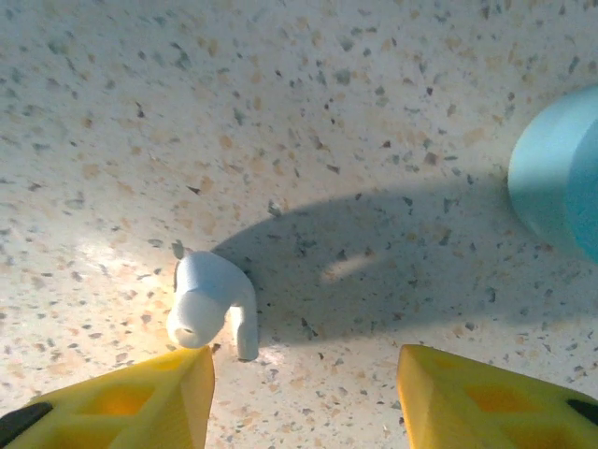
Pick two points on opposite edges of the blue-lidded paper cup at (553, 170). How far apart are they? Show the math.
Physical size ≈ 3.2 cm
Endpoints: (553, 104), (553, 245)
Size in the image = 245 − 104 = 141 px
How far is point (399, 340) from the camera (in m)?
0.10
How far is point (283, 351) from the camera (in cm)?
10.2
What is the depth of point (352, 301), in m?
0.10
